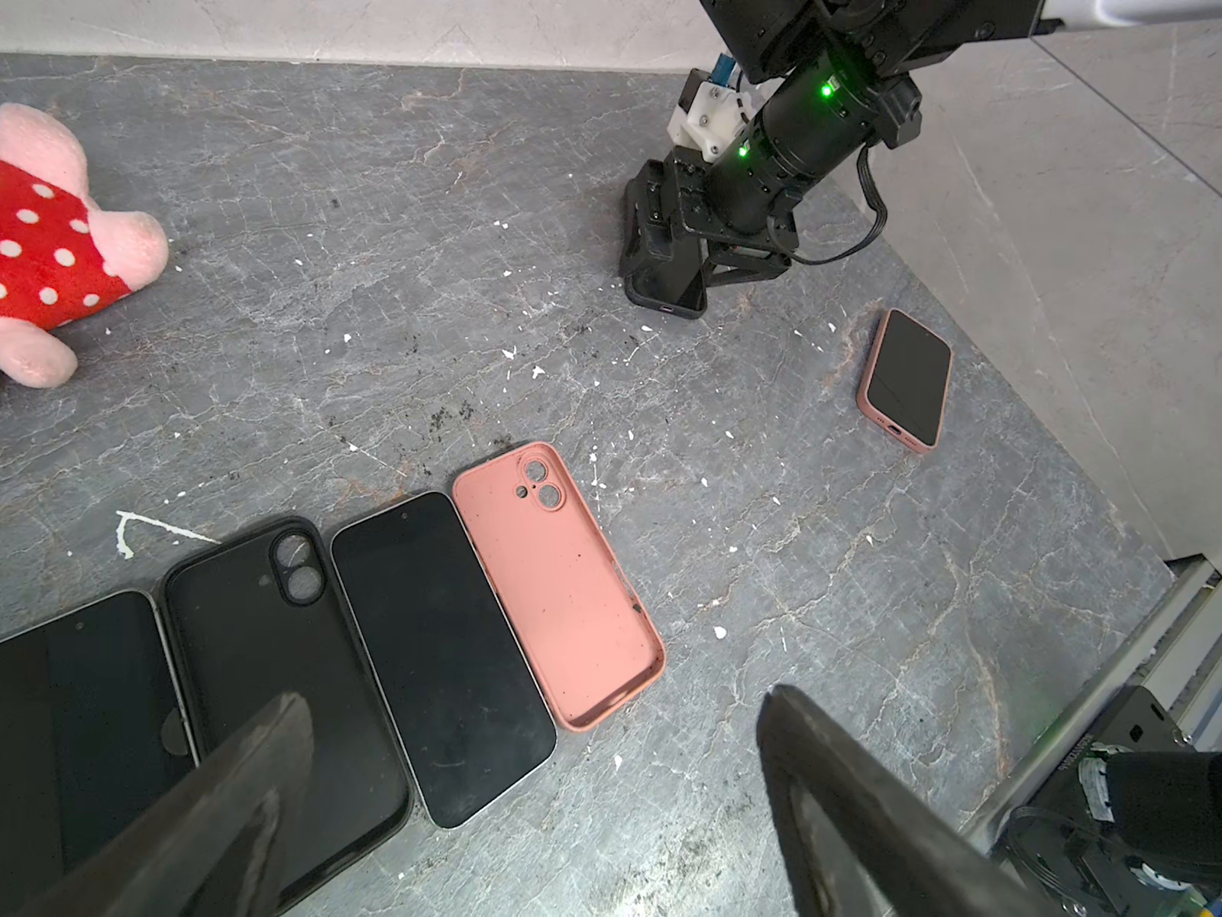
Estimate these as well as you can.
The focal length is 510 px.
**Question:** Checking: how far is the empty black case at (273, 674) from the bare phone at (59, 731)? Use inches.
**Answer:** 3.2 inches.

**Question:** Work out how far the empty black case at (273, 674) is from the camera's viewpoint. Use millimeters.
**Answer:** 246 millimeters.

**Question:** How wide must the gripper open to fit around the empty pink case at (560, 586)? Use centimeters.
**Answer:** 7.5 centimeters.

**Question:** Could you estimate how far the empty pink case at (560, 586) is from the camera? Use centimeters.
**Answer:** 30.5 centimeters.

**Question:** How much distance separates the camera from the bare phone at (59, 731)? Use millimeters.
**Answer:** 216 millimeters.

